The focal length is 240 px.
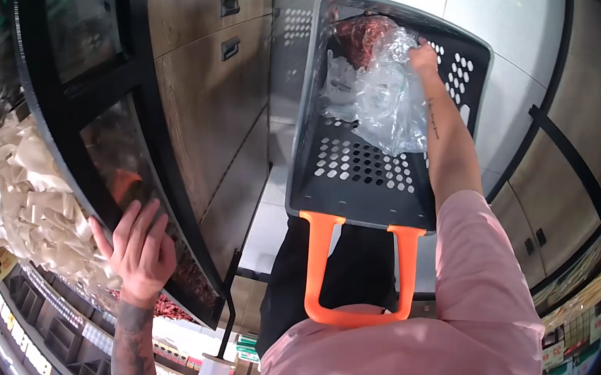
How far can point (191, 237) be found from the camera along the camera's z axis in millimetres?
459

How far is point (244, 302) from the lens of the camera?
218.2cm

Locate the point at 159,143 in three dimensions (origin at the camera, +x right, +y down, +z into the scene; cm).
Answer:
(-19.9, -6.1, 28.8)

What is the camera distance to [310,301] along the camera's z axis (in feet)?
1.382

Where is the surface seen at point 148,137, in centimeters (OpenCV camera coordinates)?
(-20.4, -6.6, 26.6)

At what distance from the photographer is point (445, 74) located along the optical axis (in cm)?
49.1

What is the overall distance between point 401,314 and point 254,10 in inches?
31.16

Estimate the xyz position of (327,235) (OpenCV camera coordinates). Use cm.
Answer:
(5.9, 10.2, 49.7)

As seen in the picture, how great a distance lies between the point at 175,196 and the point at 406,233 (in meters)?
0.486

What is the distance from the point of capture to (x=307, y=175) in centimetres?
58.7

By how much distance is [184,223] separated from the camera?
0.419 m

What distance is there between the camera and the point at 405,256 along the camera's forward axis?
0.465 meters

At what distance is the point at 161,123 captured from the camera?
0.276m

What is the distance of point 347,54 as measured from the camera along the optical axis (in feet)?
2.271

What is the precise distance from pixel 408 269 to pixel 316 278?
0.201 meters

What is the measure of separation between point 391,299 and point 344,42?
76.8 cm
